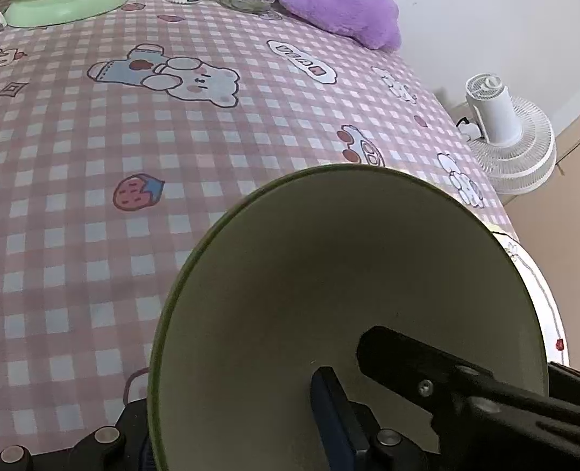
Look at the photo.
The point at (145, 276) is at a depth of 158 millimetres.
Along the camera's viewing axis, the point at (389, 175) is 102 millimetres out.
The point at (413, 312) appears at a camera distance of 124 millimetres.
Between the point at (461, 140) and the point at (327, 391), the more distant from the lens is the point at (461, 140).
The distance from the camera to the point at (290, 135) is 264 millimetres.
The picture puts the point at (394, 200) at a depth of 107 millimetres.
